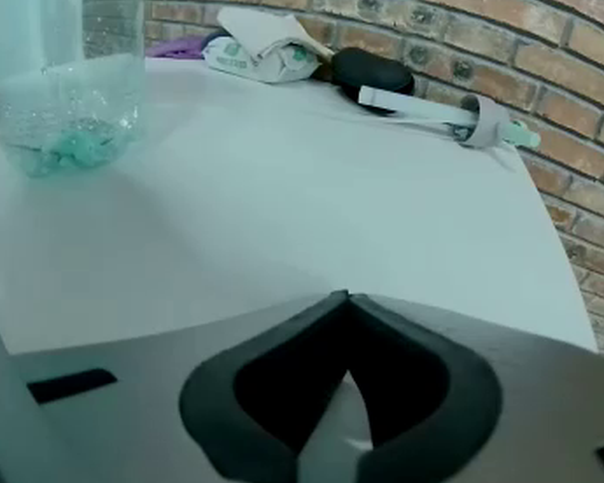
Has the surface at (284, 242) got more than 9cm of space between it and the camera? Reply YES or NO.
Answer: YES
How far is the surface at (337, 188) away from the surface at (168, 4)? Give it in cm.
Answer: It comes to 77.4cm.
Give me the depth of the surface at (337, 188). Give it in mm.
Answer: Estimated at 196mm.
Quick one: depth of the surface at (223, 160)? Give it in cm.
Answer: Maybe 20.9cm.
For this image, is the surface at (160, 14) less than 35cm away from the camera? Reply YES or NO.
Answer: NO
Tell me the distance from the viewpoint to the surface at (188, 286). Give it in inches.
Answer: I'd estimate 5.1in.
